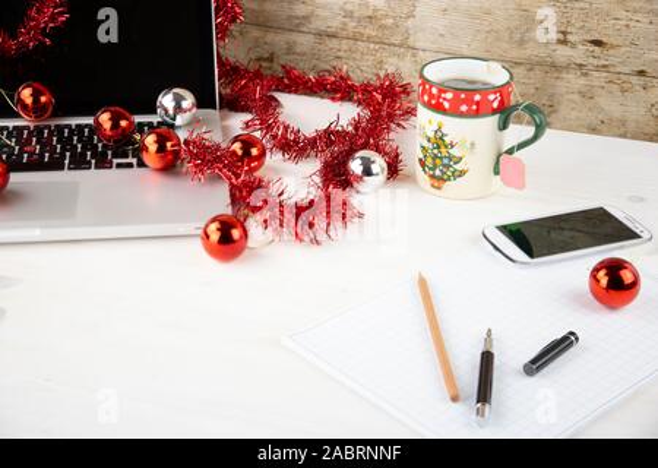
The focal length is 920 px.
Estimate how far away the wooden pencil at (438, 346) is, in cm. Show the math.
Edges: (419, 273), (455, 402)
True size across the line of sight ≈ 11.1 cm
Apparent size = √((455 − 419)² + (402 − 273)²) = 134 px
Depth = focal length × true size / apparent size = 920 × 11.1 / 134 = 76.2 cm
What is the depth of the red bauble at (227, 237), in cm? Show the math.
Edges: (224, 213), (224, 262)
True size across the line of sight ≈ 4.6 cm
Apparent size = 262 − 213 = 49 px
Depth = focal length × true size / apparent size = 920 × 4.6 / 49 = 86.4 cm
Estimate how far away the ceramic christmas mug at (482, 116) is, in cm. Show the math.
Edges: (473, 57), (473, 198)
True size across the line of sight ≈ 14.8 cm
Apparent size = 198 − 57 = 141 px
Depth = focal length × true size / apparent size = 920 × 14.8 / 141 = 96.6 cm
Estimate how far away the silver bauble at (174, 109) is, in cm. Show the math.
Edges: (156, 107), (197, 107)
True size across the line of sight ≈ 4.8 cm
Apparent size = 197 − 156 = 41 px
Depth = focal length × true size / apparent size = 920 × 4.8 / 41 = 107.7 cm
